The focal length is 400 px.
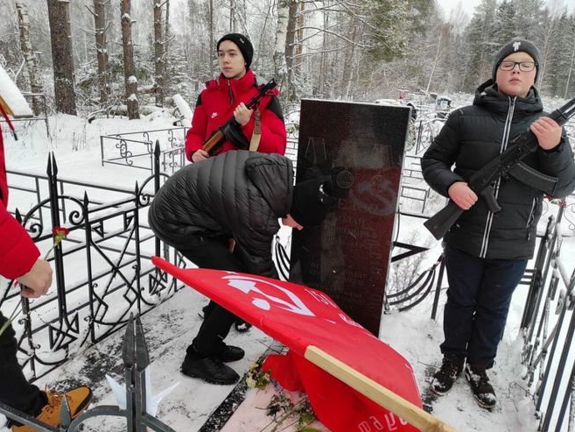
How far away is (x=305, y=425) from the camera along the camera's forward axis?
2066mm

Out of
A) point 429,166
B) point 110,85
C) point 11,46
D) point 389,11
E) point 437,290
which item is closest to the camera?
point 429,166

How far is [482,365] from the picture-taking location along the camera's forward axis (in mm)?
2522

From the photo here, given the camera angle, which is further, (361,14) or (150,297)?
(361,14)

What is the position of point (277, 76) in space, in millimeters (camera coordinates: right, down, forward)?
(-272, -3919, 11183)

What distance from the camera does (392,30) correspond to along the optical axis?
15582mm

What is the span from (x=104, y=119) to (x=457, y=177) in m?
15.8

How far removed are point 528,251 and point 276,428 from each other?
171 cm

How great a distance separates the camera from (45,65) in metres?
31.9

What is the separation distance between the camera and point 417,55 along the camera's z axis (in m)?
26.3

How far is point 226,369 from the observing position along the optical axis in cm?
250

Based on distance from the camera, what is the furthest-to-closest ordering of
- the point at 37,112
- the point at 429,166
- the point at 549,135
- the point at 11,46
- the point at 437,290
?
1. the point at 11,46
2. the point at 37,112
3. the point at 437,290
4. the point at 429,166
5. the point at 549,135

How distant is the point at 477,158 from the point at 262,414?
1.88 meters

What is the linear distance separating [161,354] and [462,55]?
52.3 metres

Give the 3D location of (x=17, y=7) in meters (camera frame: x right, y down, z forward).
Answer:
(-8.22, -6.33, 12.05)

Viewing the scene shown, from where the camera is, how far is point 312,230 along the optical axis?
286 centimetres

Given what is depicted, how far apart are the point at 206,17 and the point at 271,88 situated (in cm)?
4062

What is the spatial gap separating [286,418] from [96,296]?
155 centimetres

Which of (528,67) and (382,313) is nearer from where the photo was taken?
(528,67)

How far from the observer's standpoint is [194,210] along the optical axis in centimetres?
221

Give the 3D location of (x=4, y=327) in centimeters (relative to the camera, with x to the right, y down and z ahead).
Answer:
(-104, 41, 146)

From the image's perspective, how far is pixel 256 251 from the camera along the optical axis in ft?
7.18

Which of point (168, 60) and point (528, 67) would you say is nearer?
point (528, 67)
